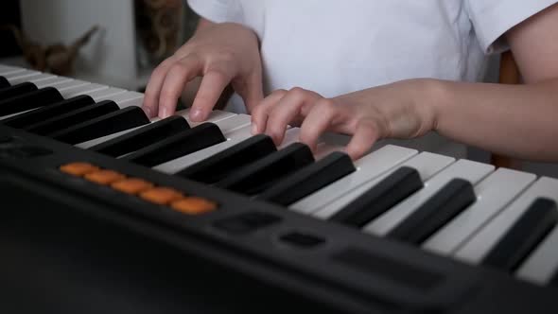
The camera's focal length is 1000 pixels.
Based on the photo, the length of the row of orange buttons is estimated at 0.080 m.
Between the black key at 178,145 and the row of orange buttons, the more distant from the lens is the black key.
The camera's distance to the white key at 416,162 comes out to 0.578 m.
